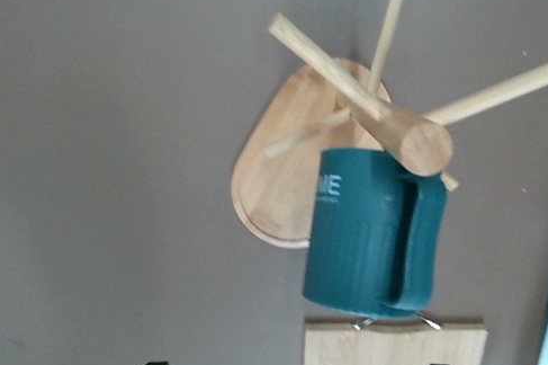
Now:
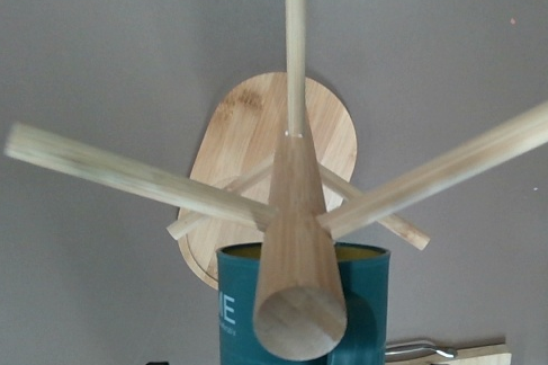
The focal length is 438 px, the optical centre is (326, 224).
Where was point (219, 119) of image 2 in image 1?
[289, 89]
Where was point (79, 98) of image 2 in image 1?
[178, 52]
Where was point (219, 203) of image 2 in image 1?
[364, 95]
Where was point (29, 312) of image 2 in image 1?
[84, 231]
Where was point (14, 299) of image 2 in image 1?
[73, 216]
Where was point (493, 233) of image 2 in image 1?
[486, 223]
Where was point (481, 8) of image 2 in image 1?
[502, 39]
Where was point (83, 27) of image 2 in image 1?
out of view
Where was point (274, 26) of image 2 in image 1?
[345, 24]
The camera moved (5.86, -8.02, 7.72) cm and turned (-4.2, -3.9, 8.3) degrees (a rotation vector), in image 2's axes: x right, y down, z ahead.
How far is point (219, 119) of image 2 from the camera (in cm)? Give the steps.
Match in image 1: (289, 89)
Lens distortion: small
Without the rotation = (289, 89) rotated by (4.2, 3.9, -8.3) degrees = (296, 59)
Shift in x = 296 - 219 = 77 px
Pixels from centre = 296 - 326 = -30 px
Depth = (focal length · move right - pixels from centre · move ahead) / shift = (438 · 5.86 - (-30) · 7.72) / 77 = (2566.68 - (-231.6)) / 77 = 2798.28 / 77 = 36.3 cm
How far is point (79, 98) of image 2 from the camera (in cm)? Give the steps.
Match in image 1: (178, 52)
Lens distortion: small
Without the rotation = (178, 52) rotated by (4.2, 3.9, -8.3) degrees = (181, 40)
Shift in x = 181 - 79 = 102 px
Pixels from centre = 181 - 326 = -145 px
Depth = (focal length · move right - pixels from centre · move ahead) / shift = (438 · 5.86 - (-145) · 7.72) / 102 = (2566.68 - (-1119.4)) / 102 = 3686.08 / 102 = 36.1 cm
